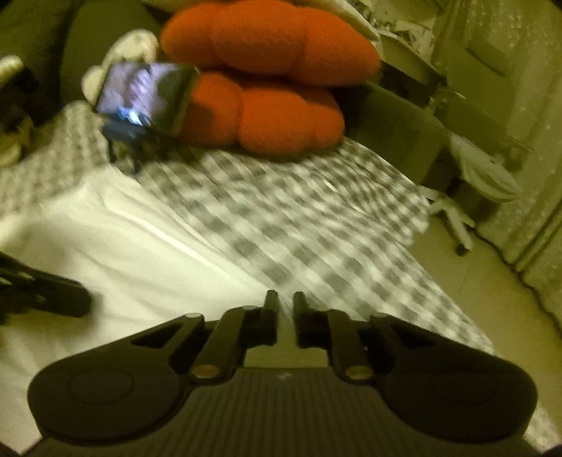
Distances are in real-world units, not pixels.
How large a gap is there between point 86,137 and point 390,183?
1.653 ft

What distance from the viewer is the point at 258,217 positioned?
0.228 meters

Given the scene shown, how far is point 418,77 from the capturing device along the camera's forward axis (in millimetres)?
977

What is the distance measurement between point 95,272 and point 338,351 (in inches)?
6.36

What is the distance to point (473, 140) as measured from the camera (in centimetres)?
101.4

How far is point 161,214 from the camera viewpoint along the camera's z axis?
0.654 ft

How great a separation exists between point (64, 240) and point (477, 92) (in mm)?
1570

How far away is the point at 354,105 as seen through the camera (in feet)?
1.424

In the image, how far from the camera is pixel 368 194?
1.297 feet

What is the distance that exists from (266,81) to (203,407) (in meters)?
0.375

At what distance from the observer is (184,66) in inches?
8.37

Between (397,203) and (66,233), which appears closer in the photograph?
(66,233)

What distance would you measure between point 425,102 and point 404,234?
113.3cm

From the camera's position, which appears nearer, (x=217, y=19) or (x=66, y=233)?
(x=66, y=233)

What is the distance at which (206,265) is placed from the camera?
17.4 centimetres

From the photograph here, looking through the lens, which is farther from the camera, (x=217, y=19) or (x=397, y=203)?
(x=397, y=203)

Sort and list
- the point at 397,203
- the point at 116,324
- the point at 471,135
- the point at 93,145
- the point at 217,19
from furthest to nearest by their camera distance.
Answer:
1. the point at 471,135
2. the point at 397,203
3. the point at 93,145
4. the point at 217,19
5. the point at 116,324

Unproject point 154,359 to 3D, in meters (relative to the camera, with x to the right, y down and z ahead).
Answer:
(-0.036, 0.035, 0.061)

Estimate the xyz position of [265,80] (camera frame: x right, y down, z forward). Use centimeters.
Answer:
(-2.2, -21.7, 32.3)

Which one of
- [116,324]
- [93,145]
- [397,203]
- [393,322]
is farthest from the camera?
[397,203]

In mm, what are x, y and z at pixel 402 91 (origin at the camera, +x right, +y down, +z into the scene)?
(717, -846, 1257)

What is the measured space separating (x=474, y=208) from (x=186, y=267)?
5.295ft

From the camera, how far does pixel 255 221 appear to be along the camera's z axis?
8.76 inches
